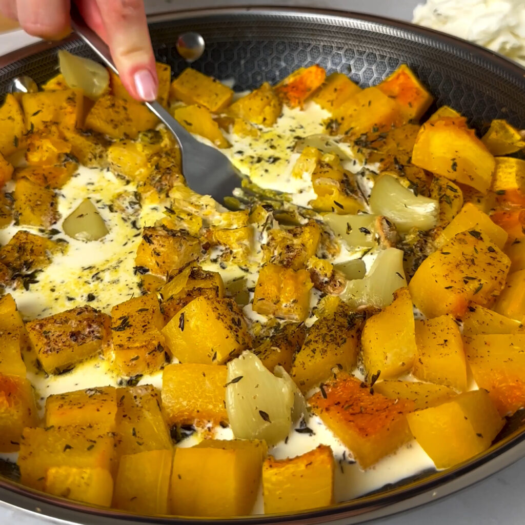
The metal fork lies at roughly 46.7 cm from the camera.
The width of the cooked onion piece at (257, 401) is 2.5 cm.
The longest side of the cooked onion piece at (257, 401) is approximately 3.5 cm.
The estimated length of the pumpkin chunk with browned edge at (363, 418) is 3.5 cm.
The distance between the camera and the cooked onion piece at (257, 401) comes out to 34.0 cm.
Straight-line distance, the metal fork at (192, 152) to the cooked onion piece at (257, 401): 16.9 cm.
